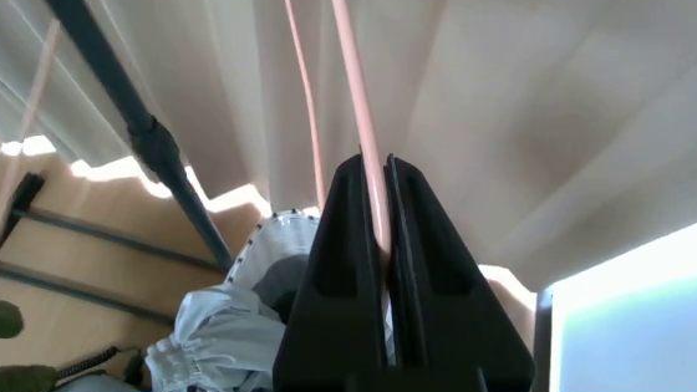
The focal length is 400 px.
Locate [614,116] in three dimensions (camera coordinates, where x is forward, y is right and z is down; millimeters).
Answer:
(614, 412, -123)

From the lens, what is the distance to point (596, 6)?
17.89 inches

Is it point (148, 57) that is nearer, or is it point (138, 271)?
point (148, 57)

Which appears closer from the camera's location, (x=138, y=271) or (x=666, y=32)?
(x=666, y=32)

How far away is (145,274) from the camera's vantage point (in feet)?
3.322

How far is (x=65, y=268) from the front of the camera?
1010 mm

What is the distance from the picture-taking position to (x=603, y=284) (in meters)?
0.798

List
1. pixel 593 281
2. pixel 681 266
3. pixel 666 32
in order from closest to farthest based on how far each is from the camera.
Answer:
1. pixel 666 32
2. pixel 681 266
3. pixel 593 281

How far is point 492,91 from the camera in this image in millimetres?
613

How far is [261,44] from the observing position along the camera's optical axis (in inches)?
23.42

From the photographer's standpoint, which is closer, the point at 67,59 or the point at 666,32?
the point at 666,32

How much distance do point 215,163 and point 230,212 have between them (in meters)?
0.171

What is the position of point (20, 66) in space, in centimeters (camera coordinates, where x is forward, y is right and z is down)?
(71.4, -59.5, -23.5)

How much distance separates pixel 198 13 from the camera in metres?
0.552

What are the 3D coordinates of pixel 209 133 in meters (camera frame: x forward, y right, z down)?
(0.857, -0.296, -0.133)

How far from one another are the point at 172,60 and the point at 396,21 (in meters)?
0.388

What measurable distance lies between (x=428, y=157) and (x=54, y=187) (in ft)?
3.311

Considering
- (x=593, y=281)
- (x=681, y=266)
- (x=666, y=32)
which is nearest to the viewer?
(x=666, y=32)

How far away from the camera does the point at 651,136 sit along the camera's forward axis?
24.47 inches

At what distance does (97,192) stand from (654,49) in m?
1.233

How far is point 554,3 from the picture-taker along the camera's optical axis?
45.9cm

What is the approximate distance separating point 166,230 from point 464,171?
0.770m

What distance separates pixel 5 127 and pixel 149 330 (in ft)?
1.935
